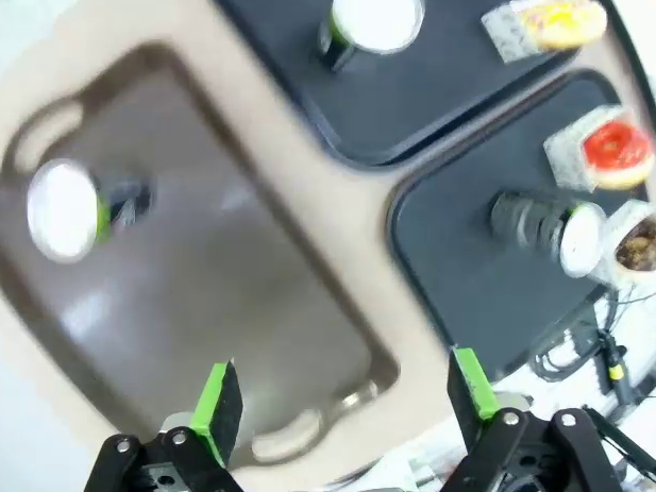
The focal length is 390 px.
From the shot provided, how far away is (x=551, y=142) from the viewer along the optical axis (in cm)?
33.2

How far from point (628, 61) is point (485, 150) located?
0.905ft

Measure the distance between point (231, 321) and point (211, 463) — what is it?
0.861ft

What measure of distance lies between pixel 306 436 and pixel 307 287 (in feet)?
0.559

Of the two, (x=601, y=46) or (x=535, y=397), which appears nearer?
(x=601, y=46)

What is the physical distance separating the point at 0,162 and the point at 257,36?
0.835 feet

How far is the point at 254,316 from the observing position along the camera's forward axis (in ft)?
1.118

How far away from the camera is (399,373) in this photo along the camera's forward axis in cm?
36.5

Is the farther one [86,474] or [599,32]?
[86,474]

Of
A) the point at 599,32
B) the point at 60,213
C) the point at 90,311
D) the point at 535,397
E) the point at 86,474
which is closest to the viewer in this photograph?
the point at 60,213

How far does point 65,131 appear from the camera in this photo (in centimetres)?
27.2

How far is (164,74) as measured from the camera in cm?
27.8

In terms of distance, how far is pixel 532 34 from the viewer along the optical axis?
25.8 centimetres

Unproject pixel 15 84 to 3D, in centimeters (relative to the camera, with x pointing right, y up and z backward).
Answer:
(-29.3, 15.3, -25.2)

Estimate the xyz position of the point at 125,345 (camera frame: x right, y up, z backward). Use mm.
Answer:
(-196, -97, -330)

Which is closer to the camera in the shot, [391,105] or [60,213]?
[60,213]

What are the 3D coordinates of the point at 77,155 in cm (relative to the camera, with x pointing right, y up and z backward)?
(-21.9, 7.9, -28.1)

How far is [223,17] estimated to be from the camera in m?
0.274

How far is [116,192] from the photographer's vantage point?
8.54 inches

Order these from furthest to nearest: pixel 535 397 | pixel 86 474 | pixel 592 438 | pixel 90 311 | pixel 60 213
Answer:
pixel 535 397 > pixel 86 474 > pixel 90 311 > pixel 60 213 > pixel 592 438

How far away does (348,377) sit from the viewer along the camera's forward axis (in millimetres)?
371

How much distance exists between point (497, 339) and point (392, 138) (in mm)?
245

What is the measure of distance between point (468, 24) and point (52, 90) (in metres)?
0.386
